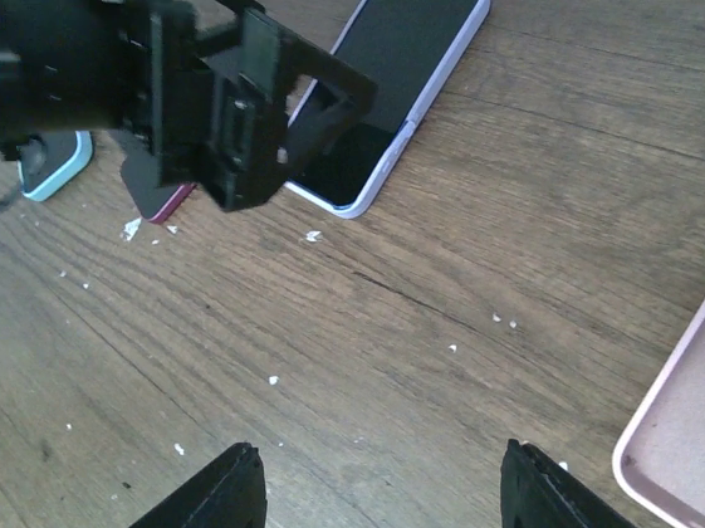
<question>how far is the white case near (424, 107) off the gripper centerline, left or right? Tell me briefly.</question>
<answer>22 millimetres to the right, roughly.</answer>
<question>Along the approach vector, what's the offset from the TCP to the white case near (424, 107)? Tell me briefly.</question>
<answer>Estimated 214 millimetres.</answer>
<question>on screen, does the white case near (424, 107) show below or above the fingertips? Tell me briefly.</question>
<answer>In the photo, the white case near (424, 107) is above the fingertips.</answer>
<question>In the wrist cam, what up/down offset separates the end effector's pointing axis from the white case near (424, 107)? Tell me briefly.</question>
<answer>Around 52 millimetres up, I think.</answer>
